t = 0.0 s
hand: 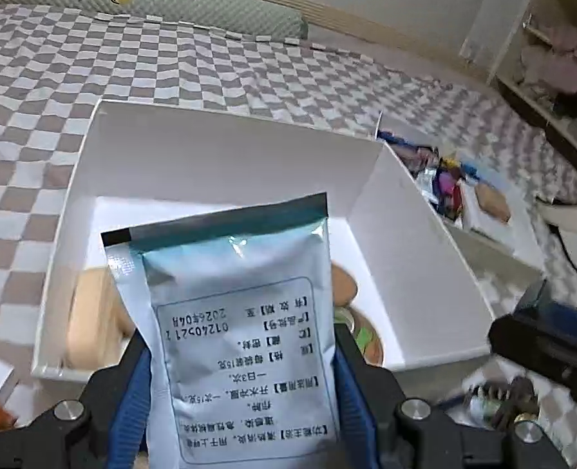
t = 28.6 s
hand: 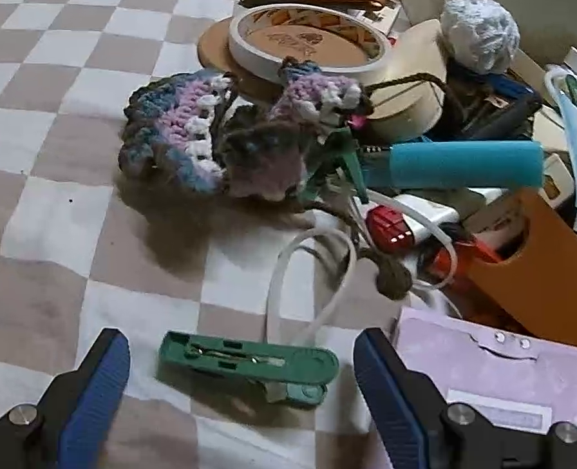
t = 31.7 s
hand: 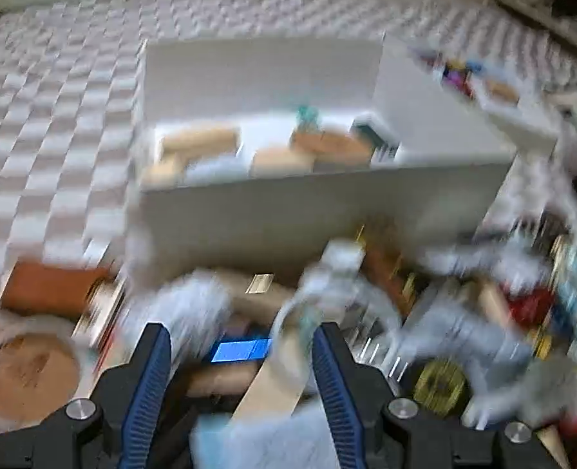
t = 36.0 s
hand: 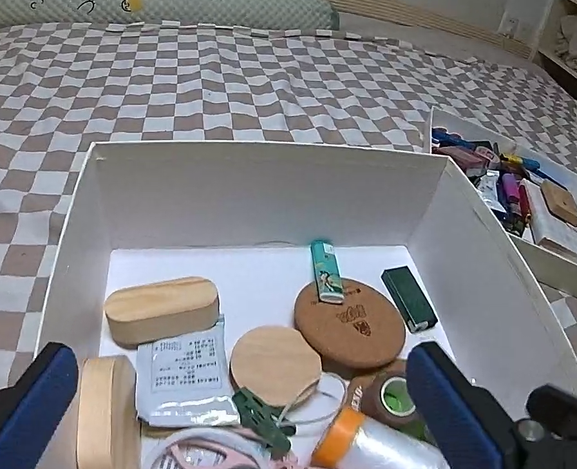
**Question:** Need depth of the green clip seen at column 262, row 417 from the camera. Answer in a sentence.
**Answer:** From where the picture was taken, the green clip seen at column 262, row 417 is about 23.6 cm away.

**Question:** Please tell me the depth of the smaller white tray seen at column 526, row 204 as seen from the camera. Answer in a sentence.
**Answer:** The smaller white tray seen at column 526, row 204 sits 50.1 cm from the camera.

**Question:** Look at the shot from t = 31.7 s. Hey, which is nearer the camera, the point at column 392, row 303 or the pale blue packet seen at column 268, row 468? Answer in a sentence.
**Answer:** Checking the point at column 392, row 303 against the pale blue packet seen at column 268, row 468, the one with less depth is the pale blue packet seen at column 268, row 468.

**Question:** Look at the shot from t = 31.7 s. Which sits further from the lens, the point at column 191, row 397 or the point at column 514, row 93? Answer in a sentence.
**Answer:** Comparing the point at column 191, row 397 and the point at column 514, row 93, the more distant object is the point at column 514, row 93.

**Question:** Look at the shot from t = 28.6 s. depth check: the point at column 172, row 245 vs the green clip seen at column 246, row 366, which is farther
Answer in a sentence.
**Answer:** Of the point at column 172, row 245 and the green clip seen at column 246, row 366, the more remote from the camera is the point at column 172, row 245.

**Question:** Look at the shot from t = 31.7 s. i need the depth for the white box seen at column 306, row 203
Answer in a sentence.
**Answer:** The distance between the lens and the white box seen at column 306, row 203 is 26.3 cm.

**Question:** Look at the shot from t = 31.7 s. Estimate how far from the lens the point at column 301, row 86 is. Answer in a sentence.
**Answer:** Relative to the camera, the point at column 301, row 86 sits at a depth of 48.2 cm.

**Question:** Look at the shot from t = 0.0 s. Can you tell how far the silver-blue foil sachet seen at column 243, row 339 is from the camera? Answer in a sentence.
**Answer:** The z-distance from the camera to the silver-blue foil sachet seen at column 243, row 339 is 10.3 cm.

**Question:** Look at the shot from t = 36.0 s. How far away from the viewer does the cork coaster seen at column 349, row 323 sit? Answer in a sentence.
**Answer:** The camera sees the cork coaster seen at column 349, row 323 at a depth of 30.6 cm.

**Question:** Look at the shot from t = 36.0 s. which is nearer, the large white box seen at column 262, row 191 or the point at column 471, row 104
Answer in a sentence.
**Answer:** Depth-wise, of the large white box seen at column 262, row 191 and the point at column 471, row 104, the nearer is the large white box seen at column 262, row 191.

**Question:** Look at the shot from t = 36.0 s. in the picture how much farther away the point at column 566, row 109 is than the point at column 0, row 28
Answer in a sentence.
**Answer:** How much farther the point at column 566, row 109 is than the point at column 0, row 28 from the camera: 29.3 cm.

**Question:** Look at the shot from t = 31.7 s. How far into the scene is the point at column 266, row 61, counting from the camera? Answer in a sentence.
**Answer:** The point at column 266, row 61 is at a depth of 44.3 cm.

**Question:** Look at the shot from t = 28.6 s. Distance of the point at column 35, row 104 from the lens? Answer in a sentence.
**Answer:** Relative to the camera, the point at column 35, row 104 sits at a depth of 15.3 cm.

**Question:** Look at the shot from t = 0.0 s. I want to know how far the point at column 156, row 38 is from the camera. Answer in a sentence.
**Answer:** The point at column 156, row 38 has a depth from the camera of 73.5 cm.

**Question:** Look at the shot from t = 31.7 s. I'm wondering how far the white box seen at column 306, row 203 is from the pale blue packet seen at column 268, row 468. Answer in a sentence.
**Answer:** The vector from the pale blue packet seen at column 268, row 468 to the white box seen at column 306, row 203 has a length of 16.5 cm.

